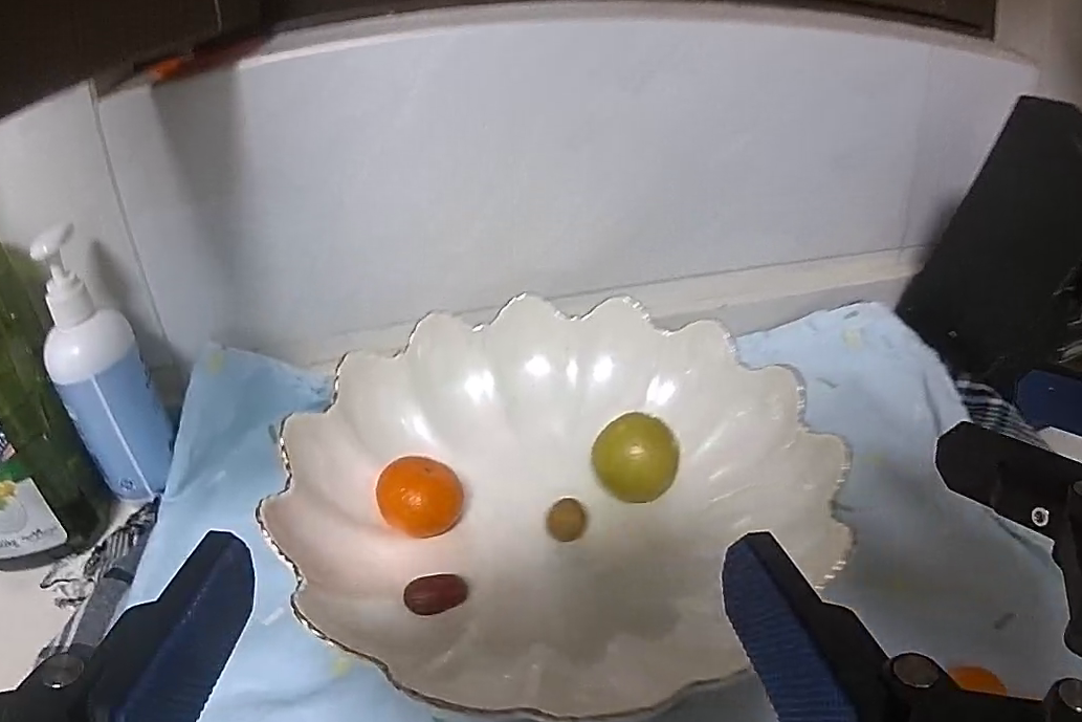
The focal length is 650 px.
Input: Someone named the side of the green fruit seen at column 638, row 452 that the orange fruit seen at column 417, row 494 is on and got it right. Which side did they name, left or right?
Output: left
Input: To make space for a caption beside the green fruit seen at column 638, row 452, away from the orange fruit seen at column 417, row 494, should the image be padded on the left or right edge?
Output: right
